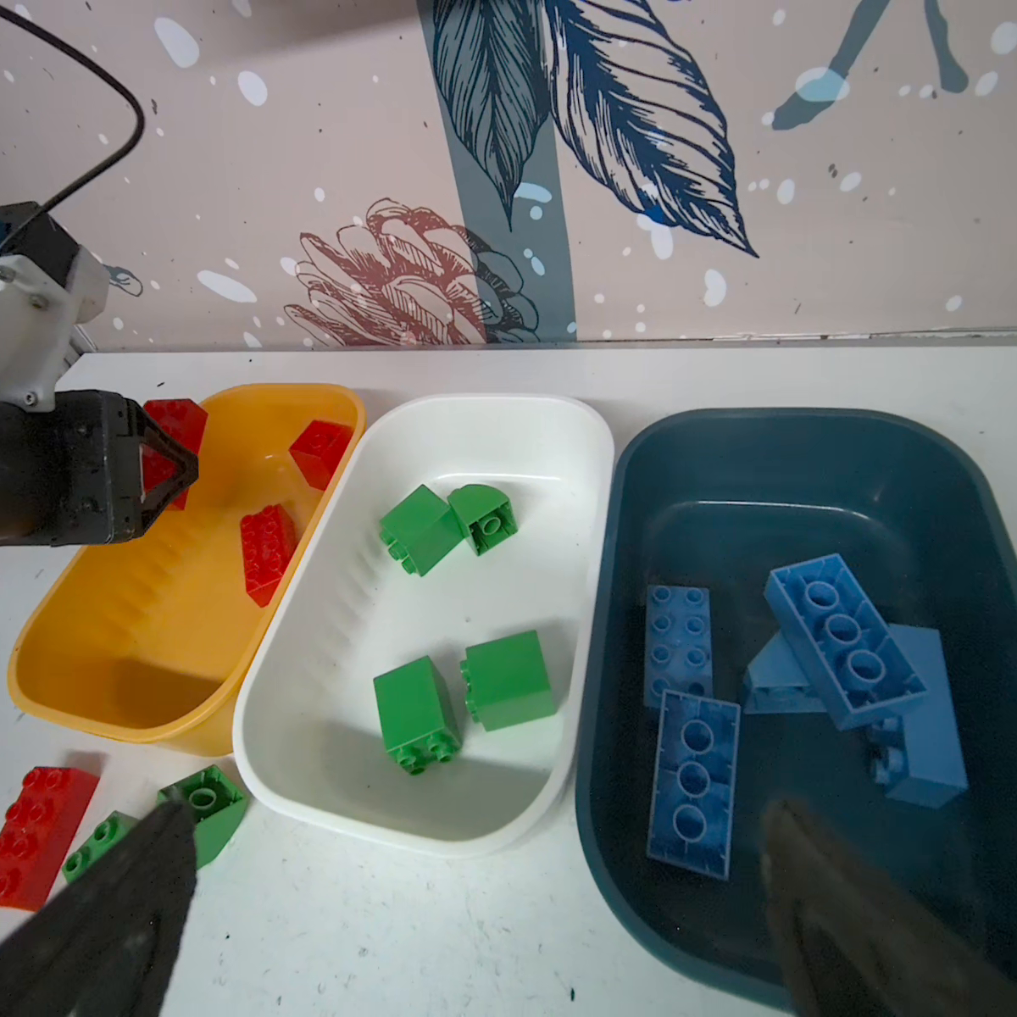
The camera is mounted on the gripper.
Dragging the small blue brick at [694, 781] to the right in the image: toward the centre or away from the centre?
away from the centre
Dragging the dark teal tub at [745, 492] to the left in the image: toward the centre or away from the centre?
toward the centre
